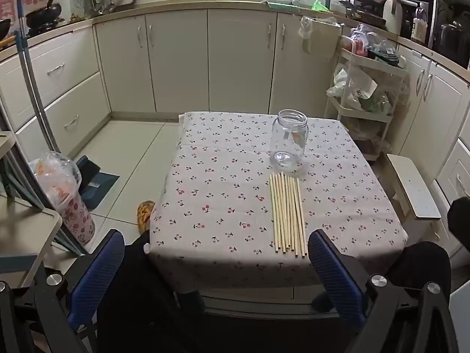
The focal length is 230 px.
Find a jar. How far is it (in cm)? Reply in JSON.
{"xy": [289, 126], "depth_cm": 46.2}
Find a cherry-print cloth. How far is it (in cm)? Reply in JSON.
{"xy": [211, 220], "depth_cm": 40.6}
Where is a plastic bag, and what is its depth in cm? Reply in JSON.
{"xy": [56, 172], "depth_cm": 66.5}
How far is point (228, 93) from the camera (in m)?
1.341
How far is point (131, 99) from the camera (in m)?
1.465
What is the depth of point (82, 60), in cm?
112.6
